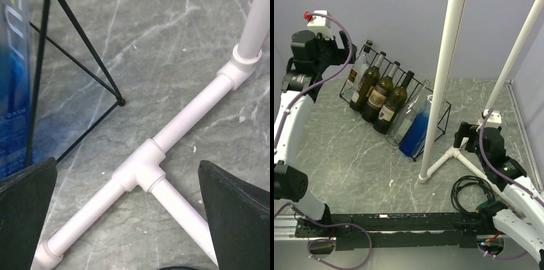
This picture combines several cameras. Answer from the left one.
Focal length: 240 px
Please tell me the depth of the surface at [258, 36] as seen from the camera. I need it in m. It's 0.25 metres away.
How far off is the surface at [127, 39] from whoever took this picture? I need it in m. 0.39 metres.
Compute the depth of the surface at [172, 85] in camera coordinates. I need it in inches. The camera is 14 inches from the surface at [172, 85].
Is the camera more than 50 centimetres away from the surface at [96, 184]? No
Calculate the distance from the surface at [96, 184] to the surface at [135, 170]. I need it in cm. The distance is about 7 centimetres.
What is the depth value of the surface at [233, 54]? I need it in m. Maybe 0.30 metres.
